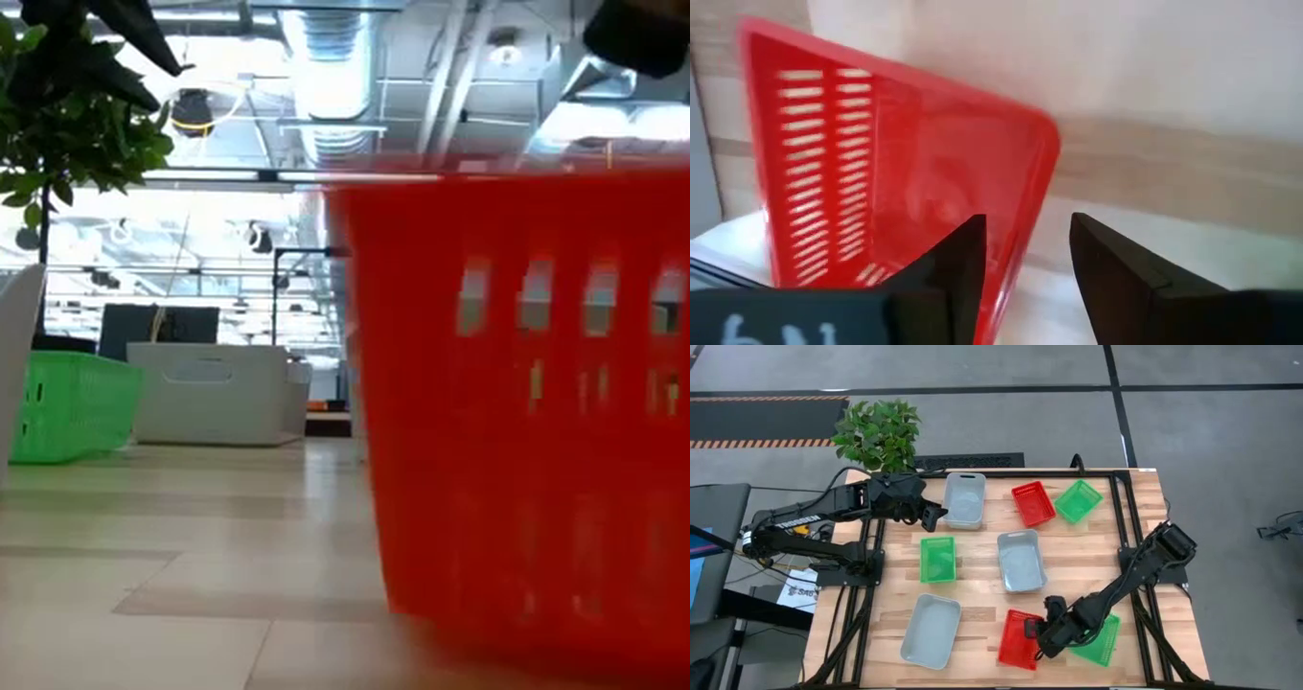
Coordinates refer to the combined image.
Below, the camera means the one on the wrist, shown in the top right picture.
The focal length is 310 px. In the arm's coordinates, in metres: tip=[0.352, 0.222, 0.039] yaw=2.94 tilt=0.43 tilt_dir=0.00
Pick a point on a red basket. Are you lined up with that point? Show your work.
Red basket: pixel (882, 173)
Going straight down, the gripper lands at: (1062, 173)
Error right in the image ~ -0.088 m
Error up in the image ~ -0.005 m
Image right, in the arm's axes = (cos(yaw), sin(yaw)) = (cos(2.94), sin(2.94)) = (-0.980, 0.200)
Image up, in the arm's axes = (-sin(yaw), cos(yaw)) = (-0.200, -0.980)
Move = error right * image right + error up * image up = -0.088 * (-0.980, 0.200) + (-0.005) * (-0.200, -0.980) = (0.087, -0.013) m
Target = tip + move = (0.352, 0.222) + (0.087, -0.013) = (0.439, 0.209) m
Length of the move = sqrt(0.087**2 + (-0.013)**2) = 0.088 m
Lined up (within 0.02 m)? 0.088 >= 0.02, so no
